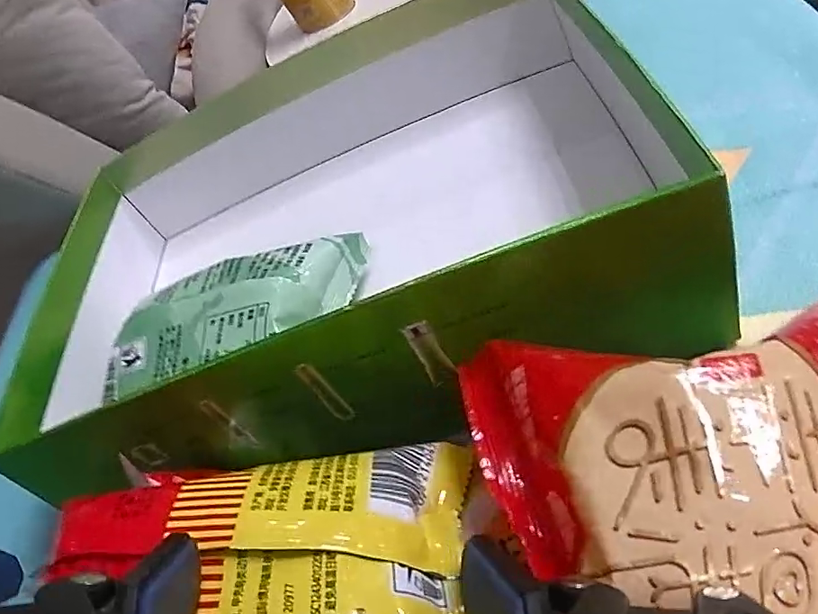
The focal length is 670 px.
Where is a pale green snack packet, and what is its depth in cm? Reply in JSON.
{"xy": [225, 305], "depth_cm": 25.9}
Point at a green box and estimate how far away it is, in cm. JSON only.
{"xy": [525, 187], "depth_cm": 27.6}
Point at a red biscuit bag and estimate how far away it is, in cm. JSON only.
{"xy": [785, 467], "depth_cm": 11.2}
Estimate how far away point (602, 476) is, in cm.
12.7
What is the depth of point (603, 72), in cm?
24.3
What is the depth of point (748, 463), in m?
0.115
